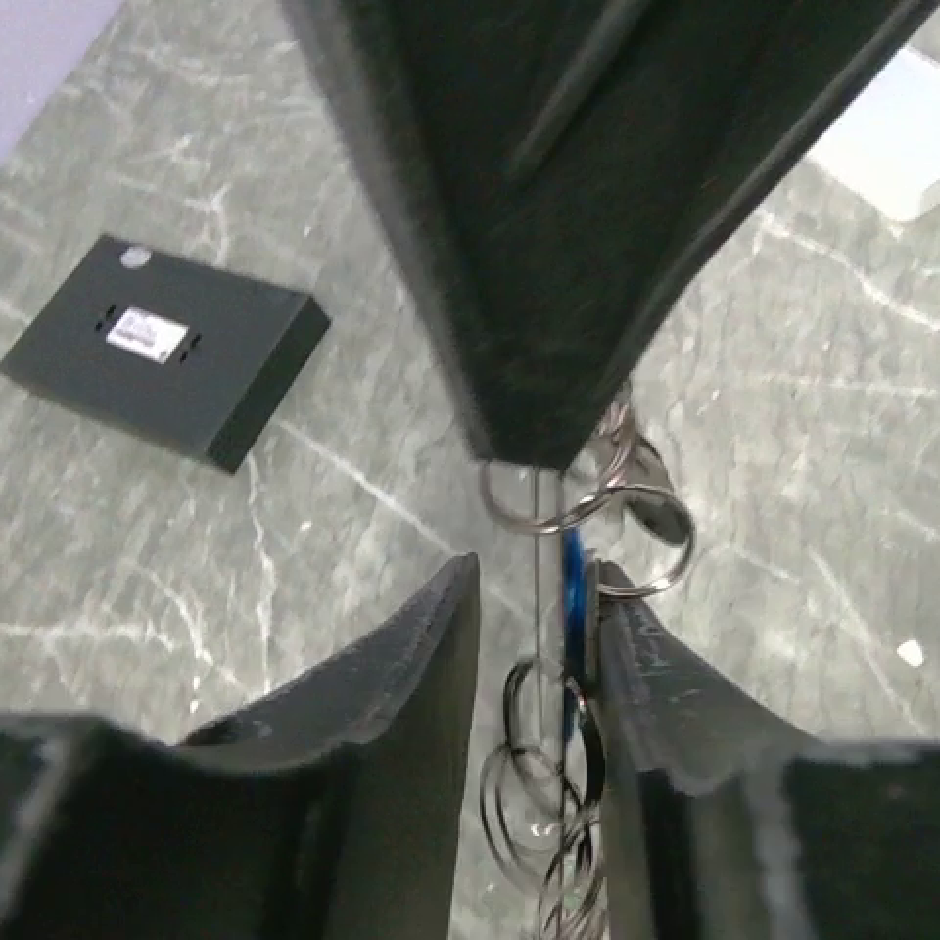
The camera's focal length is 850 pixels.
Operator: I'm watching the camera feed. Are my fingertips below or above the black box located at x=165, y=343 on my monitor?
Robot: below
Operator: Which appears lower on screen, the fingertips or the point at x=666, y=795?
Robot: the point at x=666, y=795
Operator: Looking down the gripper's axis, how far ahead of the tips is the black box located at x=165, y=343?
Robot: about 251 mm
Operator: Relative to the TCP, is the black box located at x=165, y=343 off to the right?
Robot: no
